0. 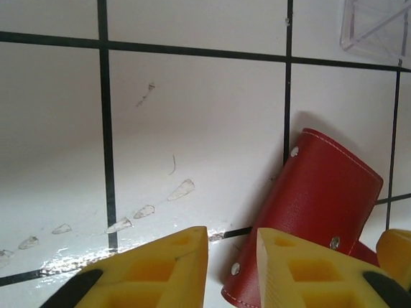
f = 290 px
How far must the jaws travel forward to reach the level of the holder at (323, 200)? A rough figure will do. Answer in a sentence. Depth-wise, along the approach, the holder at (323, 200) lies in front of the fingers by 6 cm.
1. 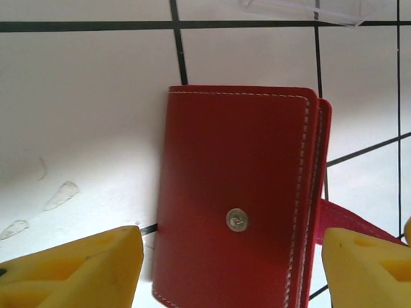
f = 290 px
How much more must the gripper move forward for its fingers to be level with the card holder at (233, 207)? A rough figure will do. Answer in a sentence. Along the gripper's pointing direction, the card holder at (233, 207) lies ahead of the fingertips by 2 cm.
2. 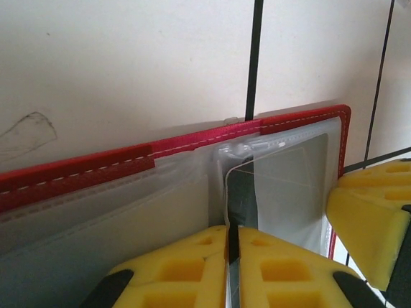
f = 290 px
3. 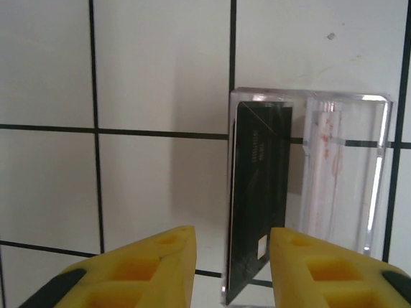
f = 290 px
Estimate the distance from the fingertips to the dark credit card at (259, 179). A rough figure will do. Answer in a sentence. Right now, the dark credit card at (259, 179) is 5 cm from the gripper tips.
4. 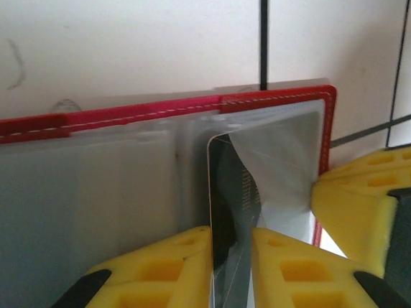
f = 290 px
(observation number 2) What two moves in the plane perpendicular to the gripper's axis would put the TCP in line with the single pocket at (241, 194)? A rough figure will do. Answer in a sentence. To center the single pocket at (241, 194) on the tool axis, the gripper moves 0 cm right and 1 cm up.
